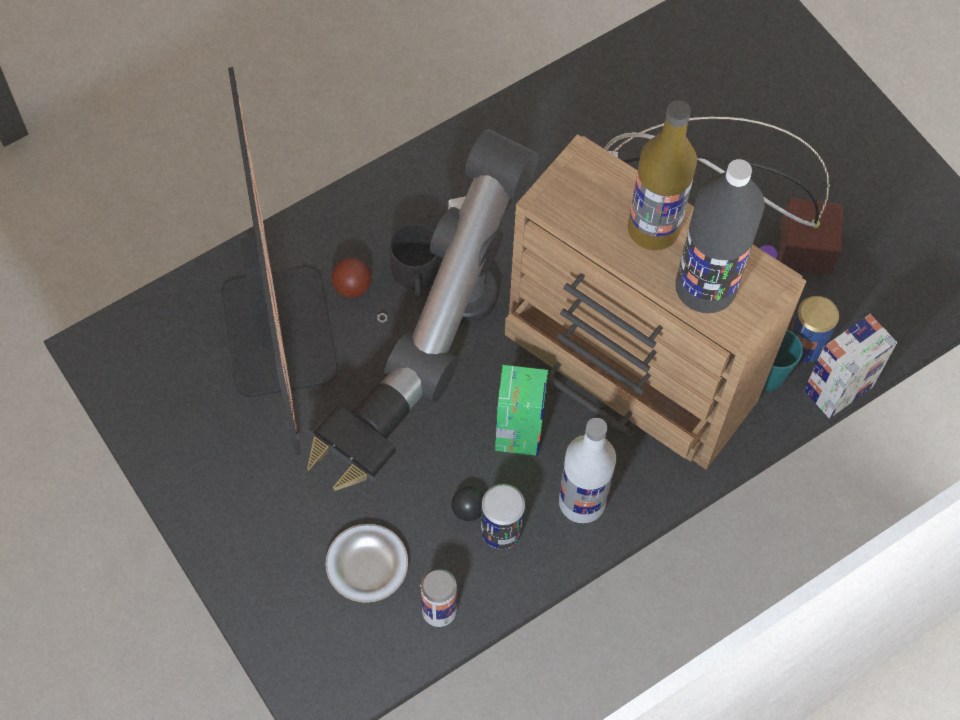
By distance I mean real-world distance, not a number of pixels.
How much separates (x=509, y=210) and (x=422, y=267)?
0.23 meters

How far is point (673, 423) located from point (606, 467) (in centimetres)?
15.4

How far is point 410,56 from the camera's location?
4.09 meters

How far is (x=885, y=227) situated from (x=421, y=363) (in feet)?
2.89

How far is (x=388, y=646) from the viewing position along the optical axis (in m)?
2.59

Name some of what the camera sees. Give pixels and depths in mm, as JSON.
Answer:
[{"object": "ball", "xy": [351, 278], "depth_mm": 2791}, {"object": "bottle", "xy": [663, 182], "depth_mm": 2244}]

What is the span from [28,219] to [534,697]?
160.0 cm

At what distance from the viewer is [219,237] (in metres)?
3.86

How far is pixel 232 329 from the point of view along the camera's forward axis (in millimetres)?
2806

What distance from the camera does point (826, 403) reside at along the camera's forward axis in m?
2.74

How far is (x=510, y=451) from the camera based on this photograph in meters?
2.73

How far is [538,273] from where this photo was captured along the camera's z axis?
2539 mm

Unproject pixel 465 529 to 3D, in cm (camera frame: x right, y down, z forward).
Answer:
(-2.3, 26.9, 267.2)

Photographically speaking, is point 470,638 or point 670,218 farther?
point 470,638

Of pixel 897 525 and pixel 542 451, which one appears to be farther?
pixel 542 451

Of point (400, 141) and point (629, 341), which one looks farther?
point (400, 141)

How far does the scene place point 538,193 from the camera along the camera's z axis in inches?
96.33

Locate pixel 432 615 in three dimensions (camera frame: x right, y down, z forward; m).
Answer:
(-0.072, 0.388, 2.549)
